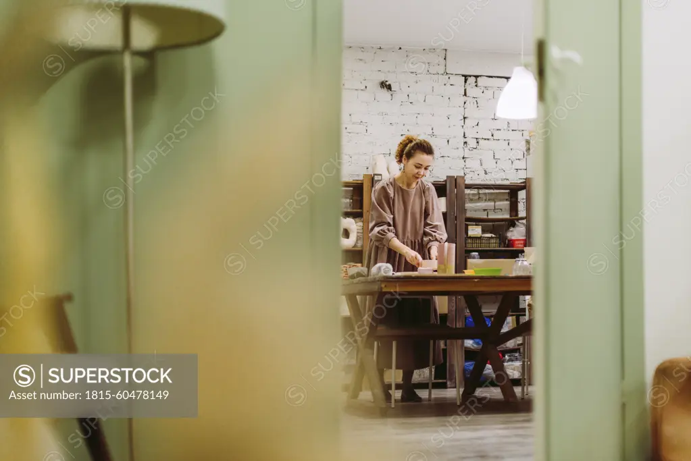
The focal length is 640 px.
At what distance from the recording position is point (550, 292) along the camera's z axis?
2008 millimetres

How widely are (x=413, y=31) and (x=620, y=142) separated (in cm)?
363

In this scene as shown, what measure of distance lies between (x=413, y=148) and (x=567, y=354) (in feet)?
7.20

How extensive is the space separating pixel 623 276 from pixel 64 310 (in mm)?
1685

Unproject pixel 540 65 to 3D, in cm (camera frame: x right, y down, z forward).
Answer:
(62, -52, 203)

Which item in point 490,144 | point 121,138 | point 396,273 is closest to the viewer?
point 121,138

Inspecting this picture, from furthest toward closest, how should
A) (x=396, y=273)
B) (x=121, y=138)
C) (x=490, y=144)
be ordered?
(x=490, y=144), (x=396, y=273), (x=121, y=138)

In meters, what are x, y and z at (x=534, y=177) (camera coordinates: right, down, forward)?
(0.62, -0.18, 2.12)

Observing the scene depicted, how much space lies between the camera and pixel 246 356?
5.86 feet

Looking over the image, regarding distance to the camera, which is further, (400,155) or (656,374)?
(400,155)

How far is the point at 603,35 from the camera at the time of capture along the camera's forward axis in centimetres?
206

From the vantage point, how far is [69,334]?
1.74 m

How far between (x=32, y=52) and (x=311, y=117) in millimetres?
773

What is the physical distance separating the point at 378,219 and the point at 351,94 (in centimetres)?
182

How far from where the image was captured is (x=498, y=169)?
5855 mm

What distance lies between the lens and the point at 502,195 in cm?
583

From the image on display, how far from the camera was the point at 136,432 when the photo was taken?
1.75m

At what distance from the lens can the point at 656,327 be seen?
2.10m

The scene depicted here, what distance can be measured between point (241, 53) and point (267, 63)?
8cm

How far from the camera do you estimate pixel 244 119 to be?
5.92 ft

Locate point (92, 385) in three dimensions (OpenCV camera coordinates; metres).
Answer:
(-0.68, 0.42, 1.73)

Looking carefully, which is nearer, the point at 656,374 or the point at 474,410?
the point at 656,374

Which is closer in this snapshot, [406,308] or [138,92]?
[138,92]
